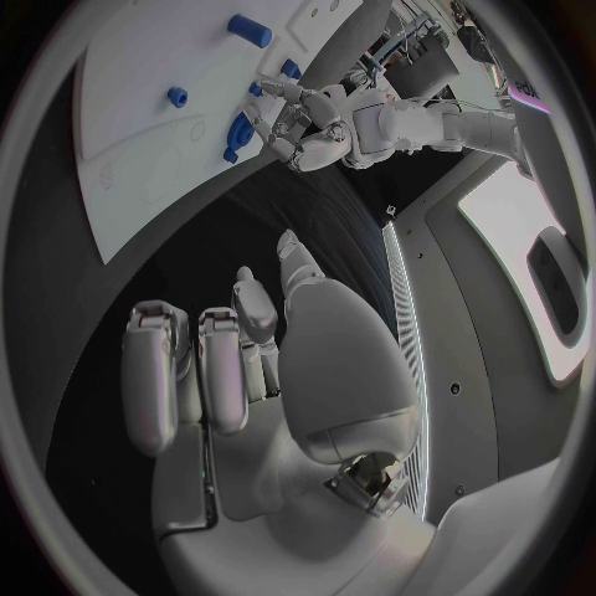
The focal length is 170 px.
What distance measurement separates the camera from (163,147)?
0.12 meters

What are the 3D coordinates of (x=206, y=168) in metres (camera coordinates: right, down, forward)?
(-0.149, -0.177, 0.231)

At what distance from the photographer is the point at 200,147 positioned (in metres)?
0.18

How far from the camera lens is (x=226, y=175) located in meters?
0.35

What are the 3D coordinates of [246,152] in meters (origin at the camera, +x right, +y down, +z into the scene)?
(-0.111, -0.274, 0.328)

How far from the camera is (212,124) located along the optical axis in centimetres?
16.7

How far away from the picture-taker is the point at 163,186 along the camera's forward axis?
0.527 feet

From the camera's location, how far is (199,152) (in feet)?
0.60

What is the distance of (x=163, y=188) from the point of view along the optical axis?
163 millimetres

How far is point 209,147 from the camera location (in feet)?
0.65

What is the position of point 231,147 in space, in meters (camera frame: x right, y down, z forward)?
(-0.108, -0.210, 0.235)

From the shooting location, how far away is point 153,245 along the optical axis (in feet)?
0.75
